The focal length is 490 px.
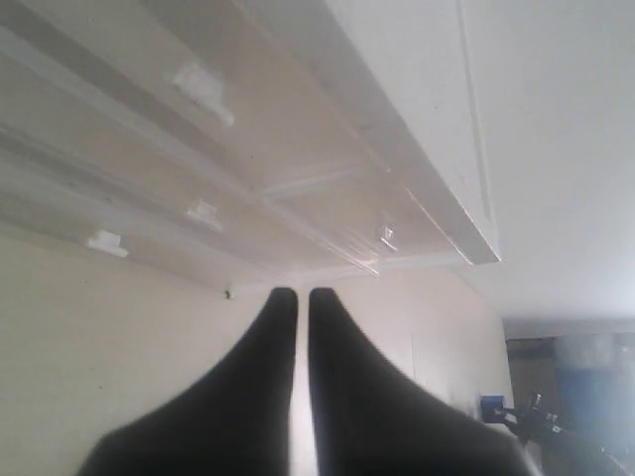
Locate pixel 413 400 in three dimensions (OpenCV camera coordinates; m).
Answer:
(0.014, 0.027, 0.071)

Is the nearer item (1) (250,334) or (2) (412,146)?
(1) (250,334)

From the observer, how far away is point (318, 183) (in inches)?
9.25

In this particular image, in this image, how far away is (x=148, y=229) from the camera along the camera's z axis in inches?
11.68

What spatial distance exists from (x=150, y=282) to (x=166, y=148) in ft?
0.619

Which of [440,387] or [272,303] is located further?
[440,387]

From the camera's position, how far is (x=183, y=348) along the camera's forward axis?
0.381m

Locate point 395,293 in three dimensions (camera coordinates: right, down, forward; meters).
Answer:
(0.137, 0.133, 0.839)

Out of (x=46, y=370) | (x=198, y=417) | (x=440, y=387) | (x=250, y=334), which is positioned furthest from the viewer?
(x=440, y=387)

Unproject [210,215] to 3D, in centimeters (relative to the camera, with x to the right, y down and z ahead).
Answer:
(-5.9, 0.0, 27.6)

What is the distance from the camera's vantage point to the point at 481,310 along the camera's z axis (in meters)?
1.454

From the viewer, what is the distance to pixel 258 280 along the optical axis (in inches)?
16.36

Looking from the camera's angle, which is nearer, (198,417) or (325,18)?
(198,417)

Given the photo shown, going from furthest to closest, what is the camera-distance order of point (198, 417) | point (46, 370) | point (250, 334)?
point (46, 370)
point (250, 334)
point (198, 417)

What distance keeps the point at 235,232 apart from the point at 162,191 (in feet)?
0.221

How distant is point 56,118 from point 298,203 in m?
0.118

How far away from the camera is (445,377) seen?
1.000m

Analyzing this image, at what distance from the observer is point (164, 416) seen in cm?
6.3

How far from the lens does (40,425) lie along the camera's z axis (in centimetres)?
27.4

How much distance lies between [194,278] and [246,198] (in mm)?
177

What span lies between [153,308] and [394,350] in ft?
1.660

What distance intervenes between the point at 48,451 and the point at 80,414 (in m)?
0.026

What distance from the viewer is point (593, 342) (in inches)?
79.17
